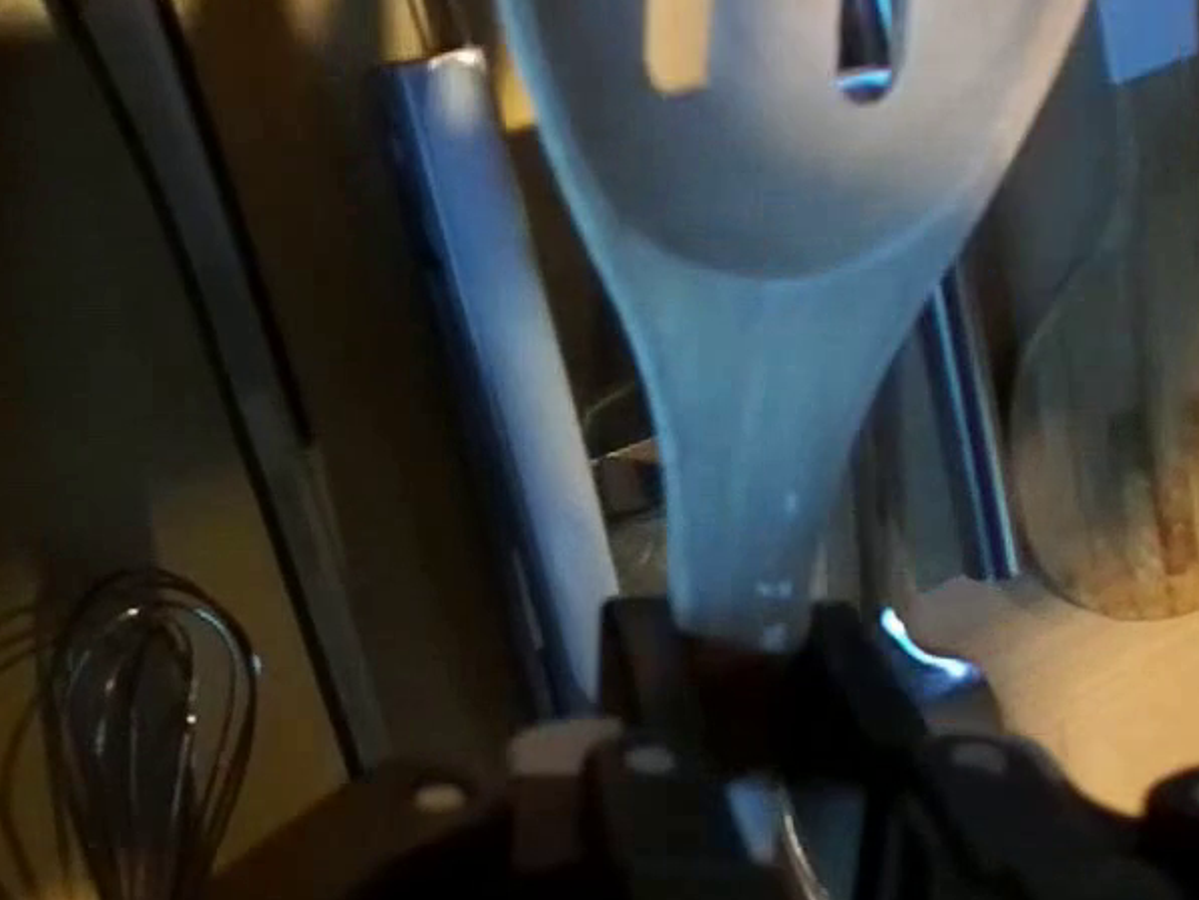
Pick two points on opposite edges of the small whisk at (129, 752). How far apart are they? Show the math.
Actual size: about 3.7 cm
Opposite edges: (55, 759), (251, 742)
Apparent size = sqrt((251 - 55)^2 + (759 - 742)^2) = 197 px
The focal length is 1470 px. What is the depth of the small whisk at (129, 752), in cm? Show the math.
Depth = focal length * actual size / apparent size = 1470 * 3.7 / 197 = 27.6 cm
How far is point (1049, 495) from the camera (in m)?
0.33
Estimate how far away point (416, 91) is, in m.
0.25
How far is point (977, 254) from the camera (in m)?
0.31
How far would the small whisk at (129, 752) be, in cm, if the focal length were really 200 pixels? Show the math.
Depth = focal length * actual size / apparent size = 200 * 3.7 / 197 = 3.8 cm
